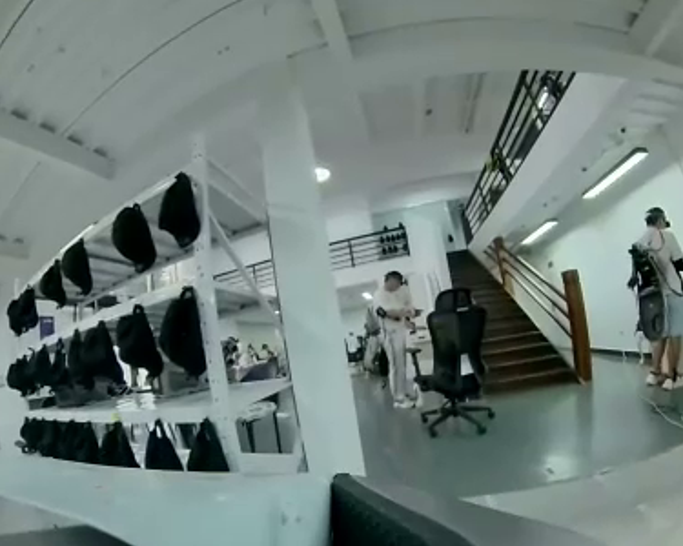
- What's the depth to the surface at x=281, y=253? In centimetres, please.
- Approximately 129.8 centimetres.
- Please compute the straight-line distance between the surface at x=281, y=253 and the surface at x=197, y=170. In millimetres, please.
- Straight line: 524 millimetres.
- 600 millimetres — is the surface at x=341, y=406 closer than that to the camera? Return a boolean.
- false
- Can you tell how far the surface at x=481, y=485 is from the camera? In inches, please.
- I'd say 42.0 inches.
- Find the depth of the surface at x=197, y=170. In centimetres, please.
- That's 90.9 centimetres.
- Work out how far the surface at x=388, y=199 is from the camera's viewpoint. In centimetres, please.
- Somewhere near 695.2 centimetres.
